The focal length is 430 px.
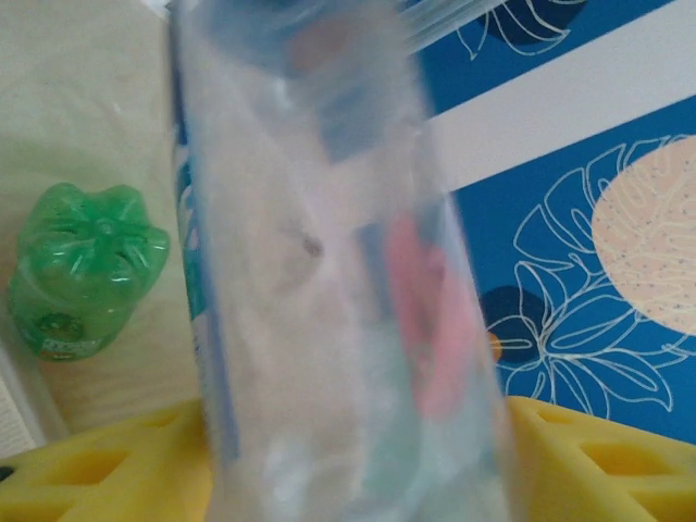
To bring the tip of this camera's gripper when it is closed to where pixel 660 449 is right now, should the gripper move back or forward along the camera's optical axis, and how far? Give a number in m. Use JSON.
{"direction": "back", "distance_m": 0.027}

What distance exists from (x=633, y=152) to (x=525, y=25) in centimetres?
21.3

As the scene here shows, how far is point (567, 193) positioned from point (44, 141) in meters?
0.558

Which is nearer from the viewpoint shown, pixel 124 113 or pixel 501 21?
pixel 124 113

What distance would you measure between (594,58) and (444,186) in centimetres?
24.0

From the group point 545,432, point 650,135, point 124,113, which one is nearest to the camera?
point 545,432

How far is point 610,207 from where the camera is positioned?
21.12 inches

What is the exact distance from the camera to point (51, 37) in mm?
166

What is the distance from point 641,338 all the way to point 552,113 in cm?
30.8

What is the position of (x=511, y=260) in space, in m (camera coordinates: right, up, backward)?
(0.226, 0.000, -0.592)

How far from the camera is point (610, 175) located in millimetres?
533

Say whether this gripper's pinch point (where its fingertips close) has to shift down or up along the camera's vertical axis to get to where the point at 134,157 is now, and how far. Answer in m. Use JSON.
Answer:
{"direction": "up", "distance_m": 0.089}

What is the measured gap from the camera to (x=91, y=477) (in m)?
0.070

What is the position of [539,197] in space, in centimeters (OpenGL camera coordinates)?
(25.6, 8.4, -57.0)

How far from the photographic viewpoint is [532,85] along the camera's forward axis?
56.0 cm

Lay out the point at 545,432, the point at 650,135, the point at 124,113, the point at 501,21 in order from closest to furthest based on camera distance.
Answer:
the point at 545,432 → the point at 124,113 → the point at 650,135 → the point at 501,21

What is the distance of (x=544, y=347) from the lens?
582 mm

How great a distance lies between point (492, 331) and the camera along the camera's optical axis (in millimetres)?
609

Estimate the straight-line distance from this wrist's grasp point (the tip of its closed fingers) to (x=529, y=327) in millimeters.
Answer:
556

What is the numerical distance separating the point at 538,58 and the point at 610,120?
0.121 m

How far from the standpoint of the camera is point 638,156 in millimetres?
519

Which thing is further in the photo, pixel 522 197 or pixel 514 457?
pixel 522 197

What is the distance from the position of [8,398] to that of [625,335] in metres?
0.619

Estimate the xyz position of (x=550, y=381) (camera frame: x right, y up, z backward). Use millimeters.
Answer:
(277, -165, -581)

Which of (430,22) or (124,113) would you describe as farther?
(430,22)

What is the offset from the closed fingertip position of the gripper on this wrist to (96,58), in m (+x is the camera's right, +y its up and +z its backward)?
(-0.108, 0.120, -0.084)

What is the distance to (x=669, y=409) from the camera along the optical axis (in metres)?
0.527
